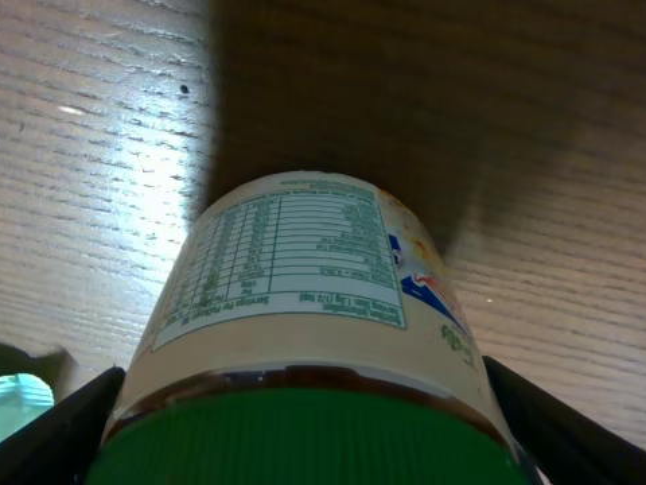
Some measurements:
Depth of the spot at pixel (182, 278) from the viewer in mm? 80
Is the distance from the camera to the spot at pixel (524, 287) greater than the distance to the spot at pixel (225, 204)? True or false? true
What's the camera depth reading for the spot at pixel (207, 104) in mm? 94
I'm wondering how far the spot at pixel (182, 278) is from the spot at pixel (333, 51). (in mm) 54
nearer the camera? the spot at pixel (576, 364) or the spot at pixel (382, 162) spot at pixel (382, 162)
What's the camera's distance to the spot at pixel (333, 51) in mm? 89
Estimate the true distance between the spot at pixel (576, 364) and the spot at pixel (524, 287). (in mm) 39
